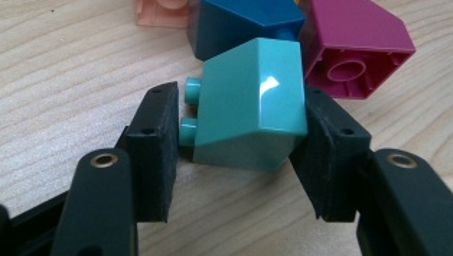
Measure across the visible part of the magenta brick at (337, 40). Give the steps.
Actual size ≈ 3.6 cm
Endpoints: (306, 21), (392, 74)
Size in the image = √((392 − 306)² + (74 − 21)²) = 101 px
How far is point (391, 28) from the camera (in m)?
0.10
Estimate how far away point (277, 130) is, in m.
0.07
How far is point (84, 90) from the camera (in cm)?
11.8
